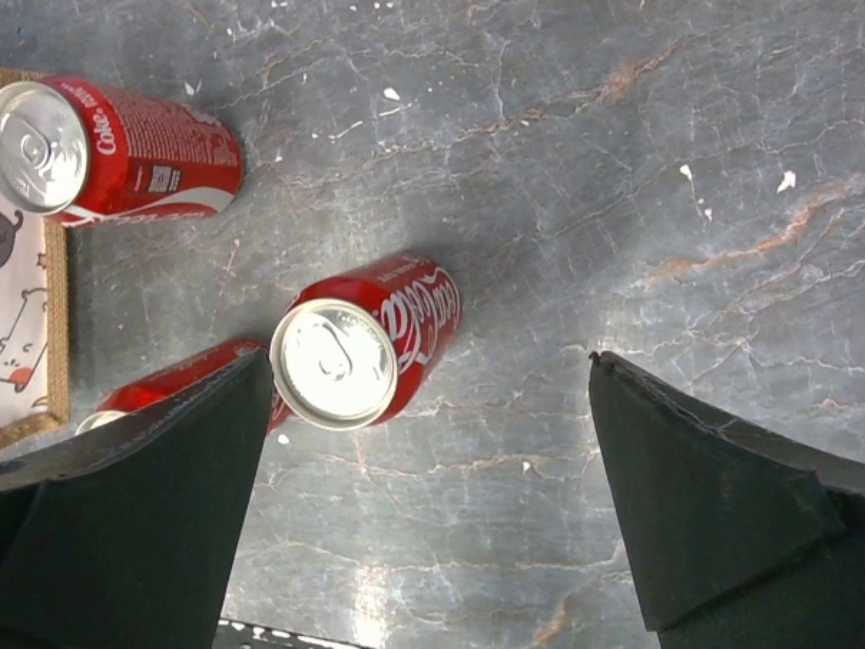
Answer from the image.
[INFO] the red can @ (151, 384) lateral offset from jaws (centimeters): 13.5 to the left
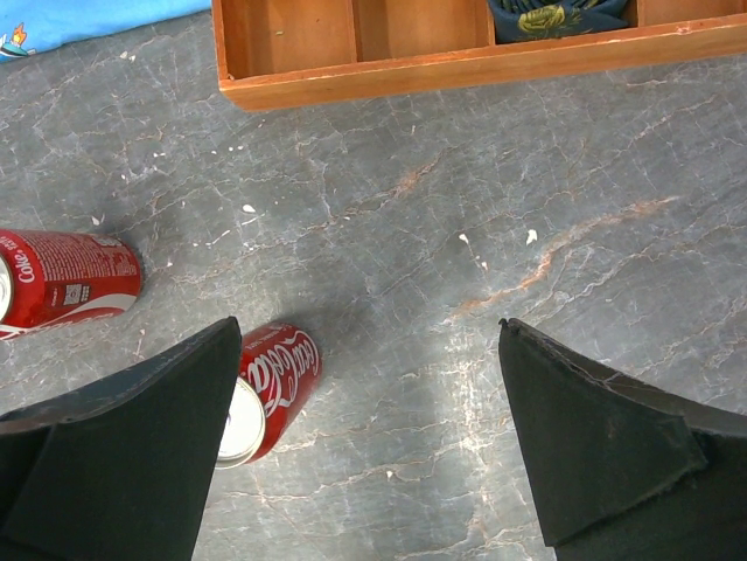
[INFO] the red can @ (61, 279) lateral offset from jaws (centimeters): 18.4 to the left
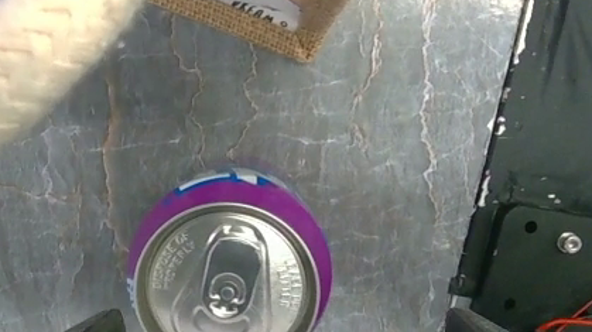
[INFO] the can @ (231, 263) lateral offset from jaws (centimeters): 1.5 to the left
